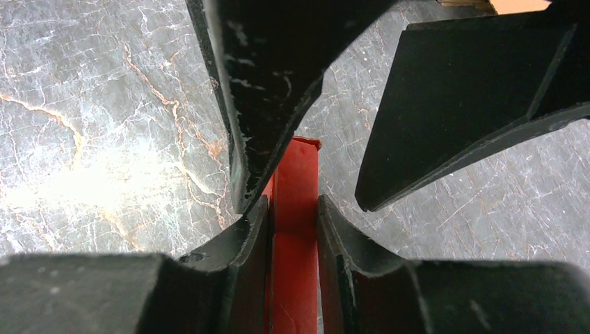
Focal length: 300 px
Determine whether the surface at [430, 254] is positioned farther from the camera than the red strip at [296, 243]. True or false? True
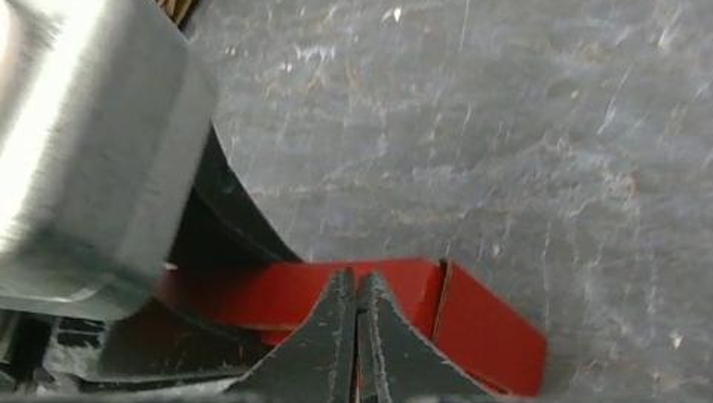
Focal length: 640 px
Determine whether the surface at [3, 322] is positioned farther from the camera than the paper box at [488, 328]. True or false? False
